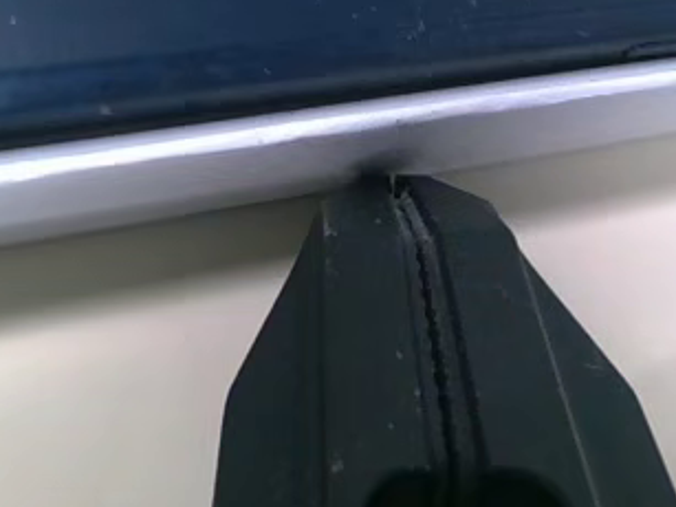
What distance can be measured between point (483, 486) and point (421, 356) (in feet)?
0.04

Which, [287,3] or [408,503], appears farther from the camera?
[287,3]

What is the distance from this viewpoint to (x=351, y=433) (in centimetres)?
6.0

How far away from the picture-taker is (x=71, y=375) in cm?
9.3

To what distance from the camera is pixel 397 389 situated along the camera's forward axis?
63mm

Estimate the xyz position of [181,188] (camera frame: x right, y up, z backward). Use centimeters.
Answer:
(-1.6, 0.7, -8.9)

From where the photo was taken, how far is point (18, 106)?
74mm

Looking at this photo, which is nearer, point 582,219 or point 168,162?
point 168,162

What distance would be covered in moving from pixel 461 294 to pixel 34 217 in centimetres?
4.4

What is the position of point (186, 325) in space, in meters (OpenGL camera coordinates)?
(-0.017, -0.008, -0.096)

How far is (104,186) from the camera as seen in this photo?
0.08m

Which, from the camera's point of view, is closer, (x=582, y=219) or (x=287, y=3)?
(x=287, y=3)

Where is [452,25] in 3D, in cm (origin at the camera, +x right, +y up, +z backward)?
(1.2, 2.4, -8.9)

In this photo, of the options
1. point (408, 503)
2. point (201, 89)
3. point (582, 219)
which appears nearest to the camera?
point (408, 503)

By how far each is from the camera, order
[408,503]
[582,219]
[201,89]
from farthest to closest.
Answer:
1. [582,219]
2. [201,89]
3. [408,503]

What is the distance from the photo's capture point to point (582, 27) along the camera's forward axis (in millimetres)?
95

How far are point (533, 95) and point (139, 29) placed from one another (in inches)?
1.69

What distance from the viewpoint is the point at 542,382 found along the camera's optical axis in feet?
0.21

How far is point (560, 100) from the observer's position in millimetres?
97

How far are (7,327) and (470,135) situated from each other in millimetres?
54

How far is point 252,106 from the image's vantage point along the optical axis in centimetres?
8.2
